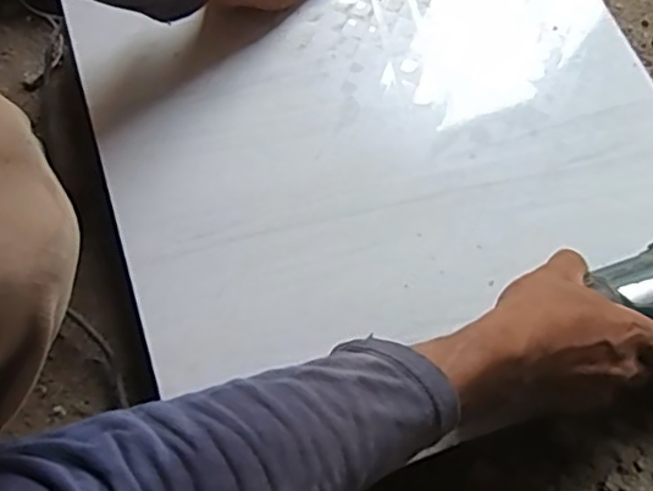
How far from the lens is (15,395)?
0.867ft

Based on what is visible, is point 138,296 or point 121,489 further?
point 138,296

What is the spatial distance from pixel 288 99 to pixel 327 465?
355 mm

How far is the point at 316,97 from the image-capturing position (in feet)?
2.03

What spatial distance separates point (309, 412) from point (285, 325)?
0.19 metres

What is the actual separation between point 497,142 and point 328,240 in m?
0.18

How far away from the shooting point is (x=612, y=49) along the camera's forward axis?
0.65m

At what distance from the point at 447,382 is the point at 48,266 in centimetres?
23.2

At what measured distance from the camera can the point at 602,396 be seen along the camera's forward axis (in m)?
0.46

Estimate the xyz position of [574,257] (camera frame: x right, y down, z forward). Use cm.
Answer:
(18.0, 0.6, 50.9)

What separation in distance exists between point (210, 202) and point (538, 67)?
1.093 feet

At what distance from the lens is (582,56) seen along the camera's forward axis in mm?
646

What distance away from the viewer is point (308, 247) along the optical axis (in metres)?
0.57

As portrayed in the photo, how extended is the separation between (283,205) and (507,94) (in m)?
0.23

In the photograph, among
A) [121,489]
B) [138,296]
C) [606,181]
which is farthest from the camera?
[606,181]

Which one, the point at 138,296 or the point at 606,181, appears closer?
the point at 138,296

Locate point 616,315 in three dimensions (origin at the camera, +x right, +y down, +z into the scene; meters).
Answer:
(0.188, 0.043, 0.459)

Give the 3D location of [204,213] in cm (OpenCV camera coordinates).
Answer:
(-10.5, -3.0, 57.9)

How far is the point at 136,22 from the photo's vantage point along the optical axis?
63.6 centimetres

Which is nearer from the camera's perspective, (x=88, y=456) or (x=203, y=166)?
(x=88, y=456)

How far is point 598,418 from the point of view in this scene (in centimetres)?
58.8

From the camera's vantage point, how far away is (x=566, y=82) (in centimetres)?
63.7

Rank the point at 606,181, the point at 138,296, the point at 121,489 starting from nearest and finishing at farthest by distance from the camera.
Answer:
the point at 121,489
the point at 138,296
the point at 606,181
